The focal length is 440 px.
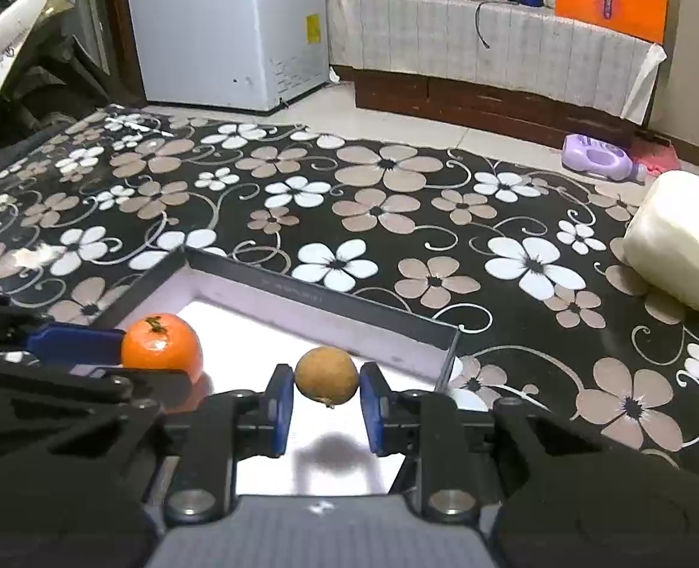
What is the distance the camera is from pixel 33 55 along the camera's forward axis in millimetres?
846

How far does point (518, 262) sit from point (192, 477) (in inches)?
11.41

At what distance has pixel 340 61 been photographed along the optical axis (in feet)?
6.785

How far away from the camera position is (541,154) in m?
1.482

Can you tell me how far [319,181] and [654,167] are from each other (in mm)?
1577

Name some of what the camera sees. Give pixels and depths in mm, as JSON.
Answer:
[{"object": "white freezer", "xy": [227, 7], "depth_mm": 1494}, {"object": "mandarin", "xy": [161, 341], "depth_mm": 185}, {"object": "tray", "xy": [316, 295], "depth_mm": 230}, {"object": "small brown round fruit", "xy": [327, 375], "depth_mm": 141}]

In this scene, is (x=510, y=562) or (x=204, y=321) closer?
(x=510, y=562)

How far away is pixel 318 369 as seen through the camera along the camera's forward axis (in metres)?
0.141

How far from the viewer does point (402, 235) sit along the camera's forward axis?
0.335 m

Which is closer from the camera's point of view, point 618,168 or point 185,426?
point 185,426

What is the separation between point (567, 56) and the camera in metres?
1.265

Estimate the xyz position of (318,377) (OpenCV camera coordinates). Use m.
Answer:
(-0.010, 0.030, 0.141)

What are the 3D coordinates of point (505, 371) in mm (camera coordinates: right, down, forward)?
(88, 49, 236)

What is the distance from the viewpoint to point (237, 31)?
1.560 meters

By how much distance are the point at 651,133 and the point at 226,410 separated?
2148 millimetres

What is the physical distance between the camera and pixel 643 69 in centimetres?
113.3

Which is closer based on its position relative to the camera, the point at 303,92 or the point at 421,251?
the point at 421,251

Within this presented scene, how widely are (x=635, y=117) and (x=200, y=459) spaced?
5.611ft
